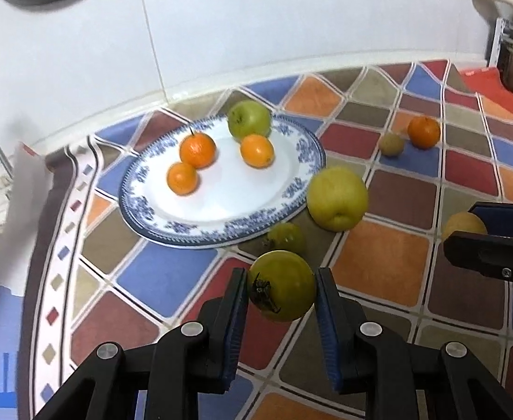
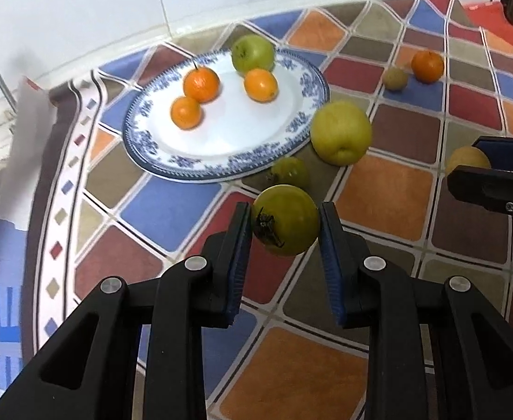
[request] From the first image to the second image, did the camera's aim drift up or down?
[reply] down
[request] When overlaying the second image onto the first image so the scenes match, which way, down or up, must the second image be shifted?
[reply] down
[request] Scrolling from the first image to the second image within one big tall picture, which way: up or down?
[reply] down
